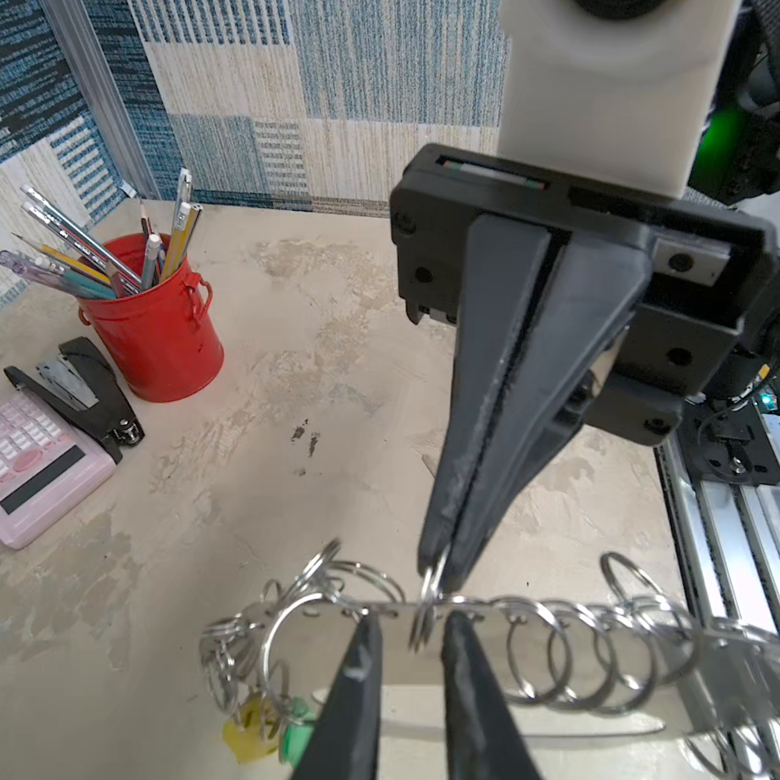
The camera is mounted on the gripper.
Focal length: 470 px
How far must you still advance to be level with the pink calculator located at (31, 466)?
248 mm
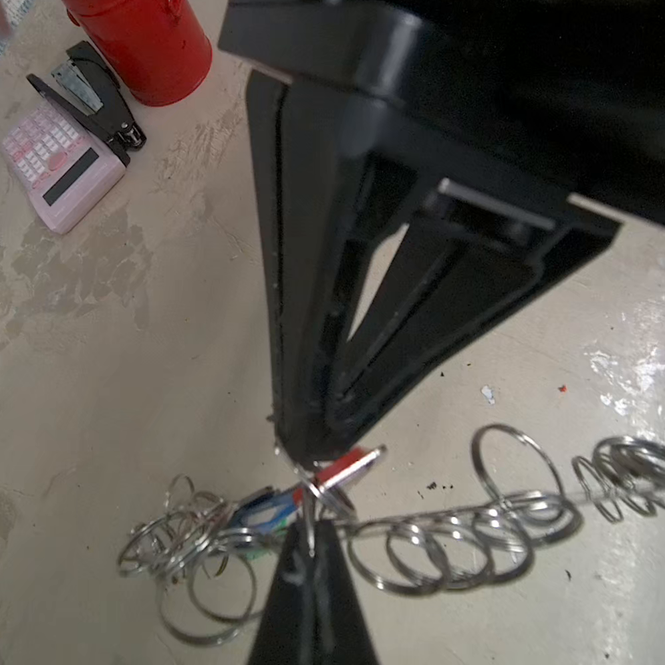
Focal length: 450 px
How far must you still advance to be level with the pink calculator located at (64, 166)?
360 mm
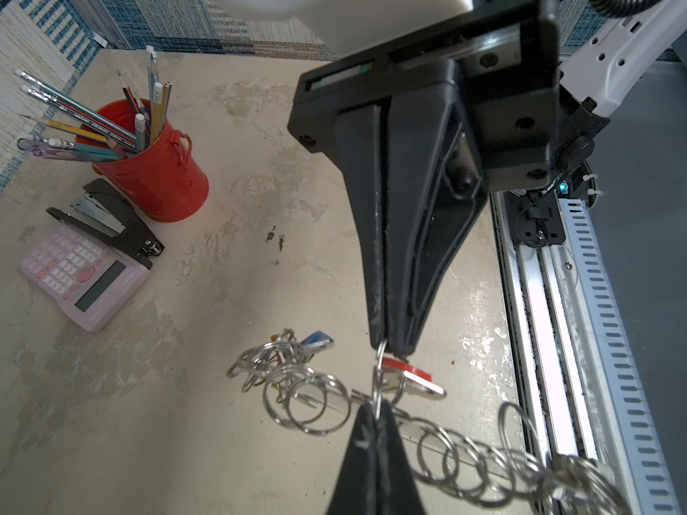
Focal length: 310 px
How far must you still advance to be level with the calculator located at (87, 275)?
260 mm
